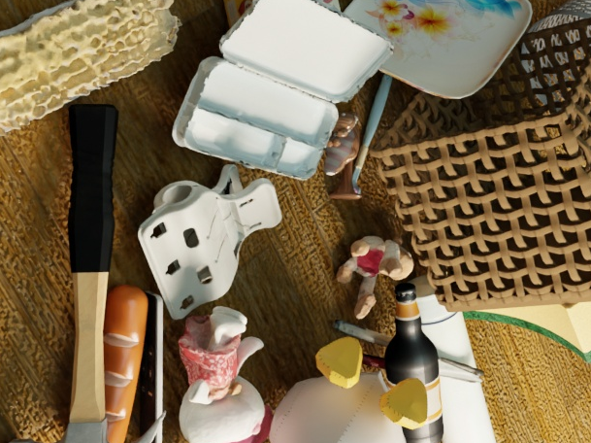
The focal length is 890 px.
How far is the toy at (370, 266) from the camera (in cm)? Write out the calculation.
Edge pixels: (354, 312), (412, 258)
Real size ≈ 9.1 cm
Size in pixels = √((412 - 354)² + (312 - 258)²) = 79 px
Distance from the camera = focal length · real size / size in pixels = 890 · 9.1 / 79 = 102.5 cm
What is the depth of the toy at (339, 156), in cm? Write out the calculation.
Edge pixels: (342, 112), (341, 200)
Real size ≈ 9.8 cm
Size in pixels = √((342 - 341)² + (200 - 112)²) = 88 px
Distance from the camera = focal length · real size / size in pixels = 890 · 9.8 / 88 = 99.1 cm
